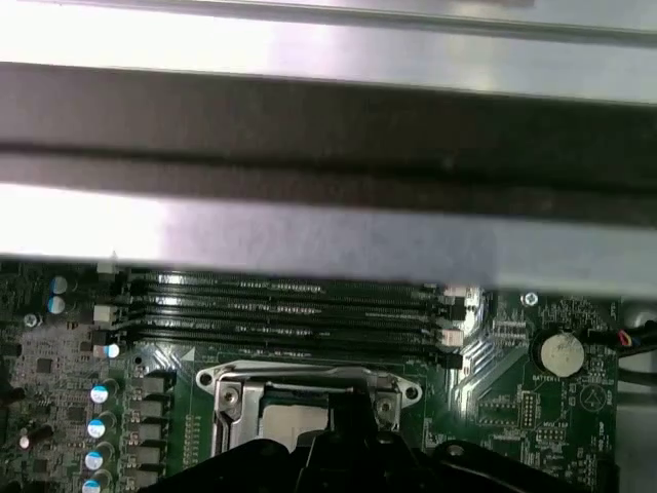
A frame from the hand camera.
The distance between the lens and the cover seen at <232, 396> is 17.9 cm.
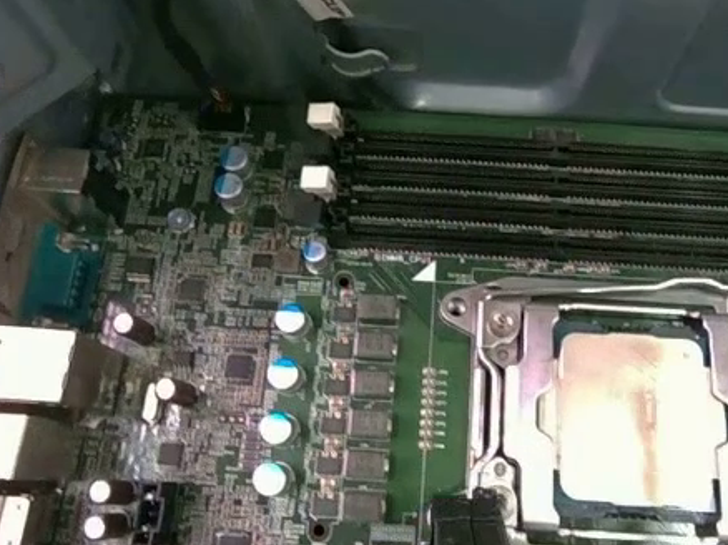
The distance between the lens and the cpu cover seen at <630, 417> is 16.3 cm.
